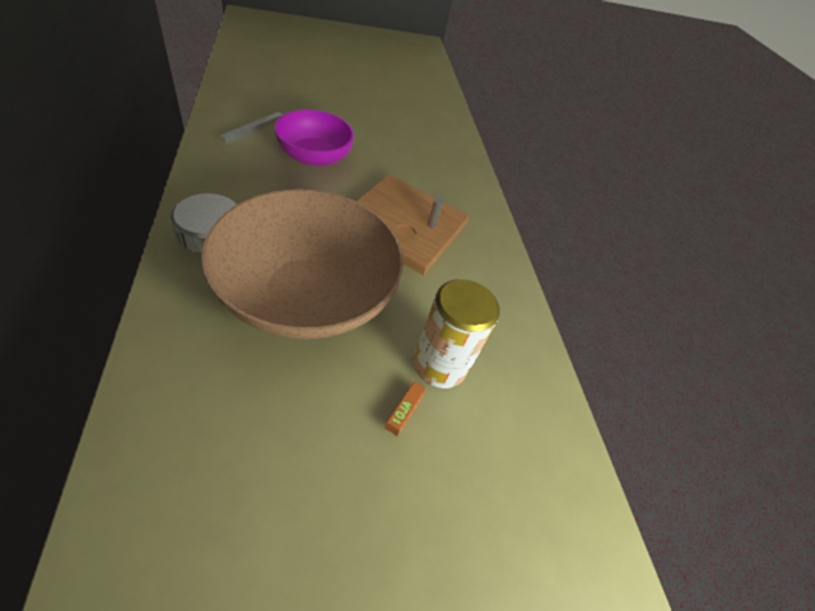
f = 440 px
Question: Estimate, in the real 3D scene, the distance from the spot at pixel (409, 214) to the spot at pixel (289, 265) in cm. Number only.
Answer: 20

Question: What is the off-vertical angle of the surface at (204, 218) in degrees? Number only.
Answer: 90

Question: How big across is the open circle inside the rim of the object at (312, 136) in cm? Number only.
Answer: 12

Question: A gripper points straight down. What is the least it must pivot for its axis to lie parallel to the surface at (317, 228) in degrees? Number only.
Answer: 51

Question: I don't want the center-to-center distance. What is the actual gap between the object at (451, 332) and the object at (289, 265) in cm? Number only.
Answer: 5

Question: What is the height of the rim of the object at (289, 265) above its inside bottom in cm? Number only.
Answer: 7

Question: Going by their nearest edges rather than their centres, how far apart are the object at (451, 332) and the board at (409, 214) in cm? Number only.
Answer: 11

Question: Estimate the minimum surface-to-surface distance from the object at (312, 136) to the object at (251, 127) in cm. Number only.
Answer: 4

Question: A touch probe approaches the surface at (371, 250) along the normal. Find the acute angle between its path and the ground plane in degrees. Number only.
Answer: 45

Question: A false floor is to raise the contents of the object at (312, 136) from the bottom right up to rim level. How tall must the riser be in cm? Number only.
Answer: 4

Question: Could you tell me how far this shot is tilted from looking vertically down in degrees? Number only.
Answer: 40

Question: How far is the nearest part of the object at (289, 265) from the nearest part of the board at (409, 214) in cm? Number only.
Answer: 3

